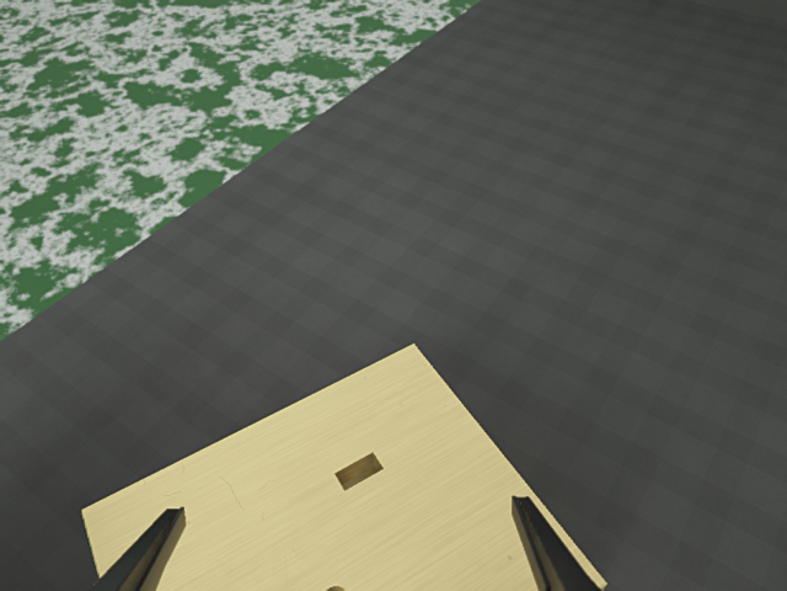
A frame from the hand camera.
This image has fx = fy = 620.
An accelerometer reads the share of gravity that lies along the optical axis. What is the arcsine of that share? Approx. 47°
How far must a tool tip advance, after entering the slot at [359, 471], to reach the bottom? Approx. 10 mm
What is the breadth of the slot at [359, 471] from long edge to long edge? Approx. 7 mm
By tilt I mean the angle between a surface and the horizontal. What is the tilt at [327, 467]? Approx. 1°
